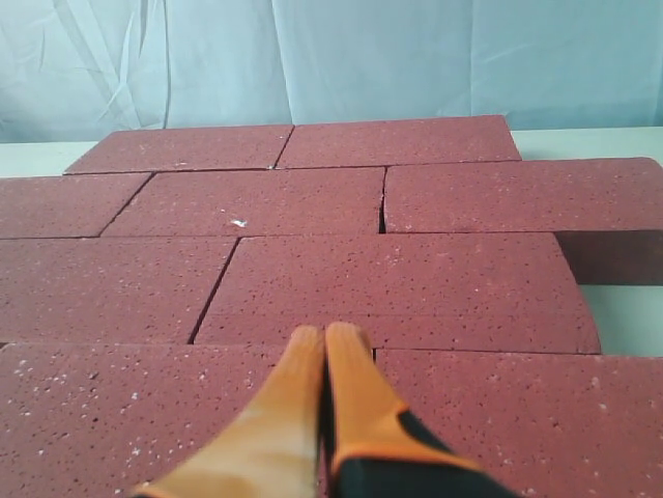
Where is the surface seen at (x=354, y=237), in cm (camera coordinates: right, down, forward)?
(1.9, 0.7, 39.2)

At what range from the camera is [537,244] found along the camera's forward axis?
14.25 inches

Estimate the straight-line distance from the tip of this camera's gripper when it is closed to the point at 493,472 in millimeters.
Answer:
151

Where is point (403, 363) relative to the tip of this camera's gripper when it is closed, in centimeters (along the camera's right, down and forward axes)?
(4.1, 4.3, 16.2)

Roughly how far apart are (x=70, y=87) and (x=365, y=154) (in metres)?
0.492

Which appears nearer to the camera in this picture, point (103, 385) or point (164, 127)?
point (103, 385)

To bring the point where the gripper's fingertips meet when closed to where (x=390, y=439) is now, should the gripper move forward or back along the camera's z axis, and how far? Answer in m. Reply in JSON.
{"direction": "back", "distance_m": 0.048}

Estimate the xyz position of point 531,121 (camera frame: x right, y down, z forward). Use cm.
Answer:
(25.7, -13.4, 65.3)

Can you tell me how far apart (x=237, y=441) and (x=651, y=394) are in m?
0.255

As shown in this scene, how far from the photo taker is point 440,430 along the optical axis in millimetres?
247

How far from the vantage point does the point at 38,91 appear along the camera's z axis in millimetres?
764

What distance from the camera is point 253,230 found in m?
0.416

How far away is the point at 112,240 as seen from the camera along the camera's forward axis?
16.70 inches

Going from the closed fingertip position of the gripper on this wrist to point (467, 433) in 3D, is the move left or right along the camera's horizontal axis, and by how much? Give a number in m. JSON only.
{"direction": "right", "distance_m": 0.066}

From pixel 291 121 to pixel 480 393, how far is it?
52.5 centimetres

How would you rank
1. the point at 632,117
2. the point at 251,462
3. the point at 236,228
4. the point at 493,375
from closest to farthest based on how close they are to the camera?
the point at 251,462 → the point at 493,375 → the point at 236,228 → the point at 632,117

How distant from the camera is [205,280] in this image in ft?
1.198

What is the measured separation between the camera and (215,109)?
2.382 feet

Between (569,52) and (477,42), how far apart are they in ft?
0.347

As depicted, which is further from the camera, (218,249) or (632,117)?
(632,117)

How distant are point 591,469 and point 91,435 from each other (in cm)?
23.9

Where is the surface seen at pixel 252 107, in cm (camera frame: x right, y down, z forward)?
(-10.8, -16.8, 71.3)

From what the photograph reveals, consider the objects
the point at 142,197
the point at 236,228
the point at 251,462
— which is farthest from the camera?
the point at 142,197

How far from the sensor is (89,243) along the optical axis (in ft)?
1.387

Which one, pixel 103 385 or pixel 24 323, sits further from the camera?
pixel 24 323

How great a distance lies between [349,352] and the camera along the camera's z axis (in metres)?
0.100

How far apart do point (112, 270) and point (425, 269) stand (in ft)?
0.764
